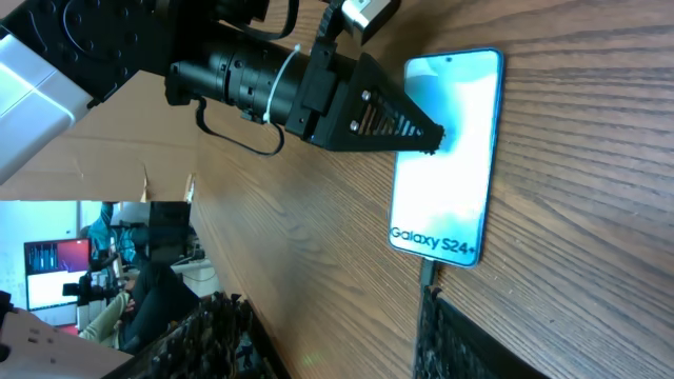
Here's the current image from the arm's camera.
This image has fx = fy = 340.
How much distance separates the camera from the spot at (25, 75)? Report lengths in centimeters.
roughly 18.6 centimeters
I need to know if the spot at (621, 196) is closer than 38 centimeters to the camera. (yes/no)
yes
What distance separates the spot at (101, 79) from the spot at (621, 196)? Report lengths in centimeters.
roughly 30.7 centimeters
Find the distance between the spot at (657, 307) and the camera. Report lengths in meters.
roughly 0.175 meters
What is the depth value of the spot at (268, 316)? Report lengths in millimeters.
roughly 526 millimeters
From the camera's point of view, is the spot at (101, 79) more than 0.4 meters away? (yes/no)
no
